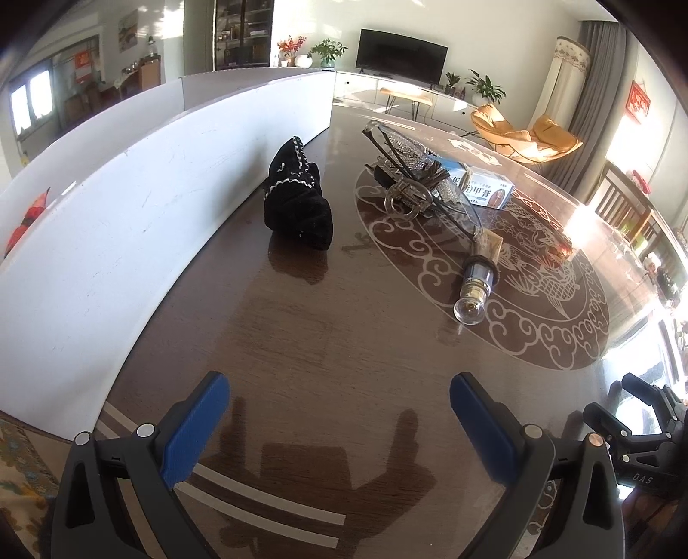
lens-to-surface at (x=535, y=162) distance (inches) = 55
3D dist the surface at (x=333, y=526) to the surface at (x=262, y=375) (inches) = 3
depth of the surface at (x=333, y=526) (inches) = 4
